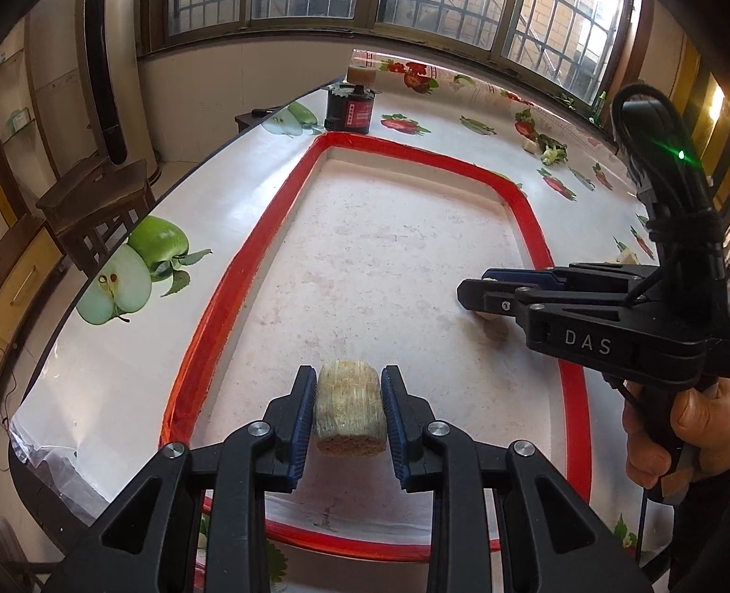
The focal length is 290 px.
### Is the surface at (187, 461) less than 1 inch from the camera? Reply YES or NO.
NO

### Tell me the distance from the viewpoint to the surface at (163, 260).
6.1 inches

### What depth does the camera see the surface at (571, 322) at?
3.3 inches

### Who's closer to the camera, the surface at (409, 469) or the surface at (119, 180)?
the surface at (409, 469)

